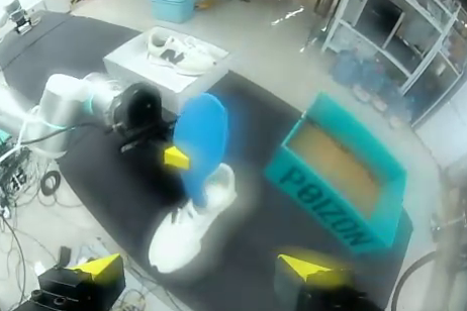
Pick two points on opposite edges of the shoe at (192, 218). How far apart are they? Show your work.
True size ≈ 28.4 cm
Opposite edges: (158, 271), (228, 166)
Apparent size = √((228 − 158)² + (271 − 166)²) = 126 px
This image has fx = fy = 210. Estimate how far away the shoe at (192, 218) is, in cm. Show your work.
Depth = focal length × true size / apparent size = 210 × 28.4 / 126 = 47.3 cm
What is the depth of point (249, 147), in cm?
62.3
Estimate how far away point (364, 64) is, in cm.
153.8
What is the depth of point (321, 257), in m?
0.509
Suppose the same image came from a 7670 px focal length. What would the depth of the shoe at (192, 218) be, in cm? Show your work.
Depth = focal length × true size / apparent size = 7670 × 28.4 / 126 = 1728.8 cm
